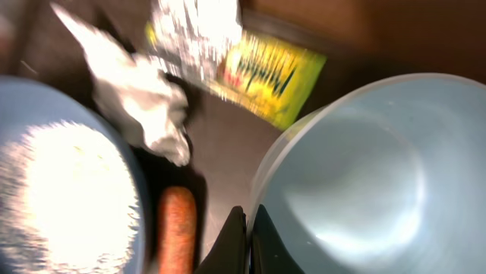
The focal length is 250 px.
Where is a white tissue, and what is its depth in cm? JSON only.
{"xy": [144, 103], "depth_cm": 17.7}
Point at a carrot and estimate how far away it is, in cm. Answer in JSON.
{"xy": [176, 227], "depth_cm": 17.2}
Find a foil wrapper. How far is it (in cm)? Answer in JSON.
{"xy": [250, 62], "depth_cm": 18.5}
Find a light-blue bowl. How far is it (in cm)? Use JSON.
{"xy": [357, 175], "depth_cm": 12.8}
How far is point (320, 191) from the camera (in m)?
0.13
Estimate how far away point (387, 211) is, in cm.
12.9
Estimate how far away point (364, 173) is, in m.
0.13
